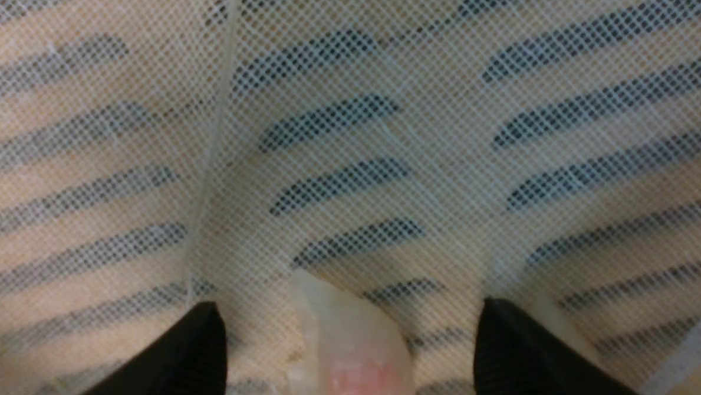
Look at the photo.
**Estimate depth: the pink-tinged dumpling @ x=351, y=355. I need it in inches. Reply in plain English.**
The range from the camera to the pink-tinged dumpling @ x=351, y=355 is 5 inches.

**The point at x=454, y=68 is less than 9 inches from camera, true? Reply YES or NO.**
YES

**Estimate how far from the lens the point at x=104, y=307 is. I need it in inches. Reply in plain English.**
The point at x=104, y=307 appears at a camera distance of 5 inches.

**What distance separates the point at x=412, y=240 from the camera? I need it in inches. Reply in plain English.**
The camera's distance to the point at x=412, y=240 comes out to 5 inches.

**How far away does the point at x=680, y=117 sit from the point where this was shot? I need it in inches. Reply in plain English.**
The point at x=680, y=117 lies at roughly 4 inches from the camera.

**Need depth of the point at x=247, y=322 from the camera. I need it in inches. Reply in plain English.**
The distance between the lens and the point at x=247, y=322 is 5 inches.

